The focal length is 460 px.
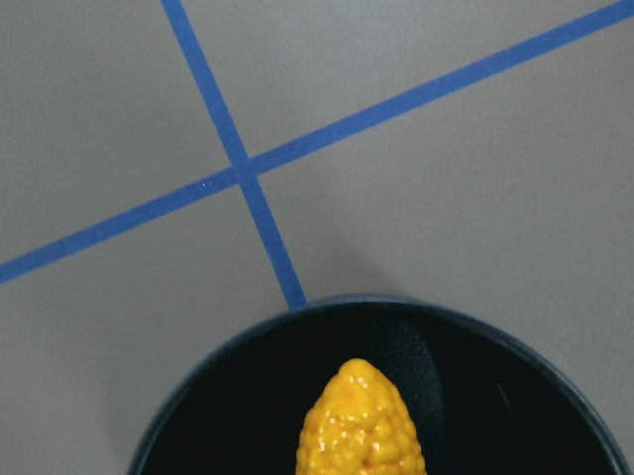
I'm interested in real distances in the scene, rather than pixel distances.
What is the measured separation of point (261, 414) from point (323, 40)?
0.192 meters

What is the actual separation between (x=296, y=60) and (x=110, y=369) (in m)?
0.191

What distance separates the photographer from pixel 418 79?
0.236 m

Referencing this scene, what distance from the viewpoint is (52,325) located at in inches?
9.66

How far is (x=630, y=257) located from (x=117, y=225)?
0.865 feet

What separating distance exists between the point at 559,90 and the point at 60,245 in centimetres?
27.3

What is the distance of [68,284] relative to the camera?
246mm

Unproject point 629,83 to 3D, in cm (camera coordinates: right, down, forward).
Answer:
(15.7, -7.7, 22.9)

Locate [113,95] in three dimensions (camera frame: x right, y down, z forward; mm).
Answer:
(-110, -76, 247)

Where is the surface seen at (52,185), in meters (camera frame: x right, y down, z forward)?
(-0.144, -0.027, 0.248)

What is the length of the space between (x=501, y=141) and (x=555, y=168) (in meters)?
0.030

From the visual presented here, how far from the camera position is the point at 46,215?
24.8cm

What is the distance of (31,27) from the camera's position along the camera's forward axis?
0.826 ft

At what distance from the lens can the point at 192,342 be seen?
240 mm

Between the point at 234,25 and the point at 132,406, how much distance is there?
0.210m

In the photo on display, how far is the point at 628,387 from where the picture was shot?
0.224 metres

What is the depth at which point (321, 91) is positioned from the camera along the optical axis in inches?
9.43

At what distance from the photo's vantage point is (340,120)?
0.782ft
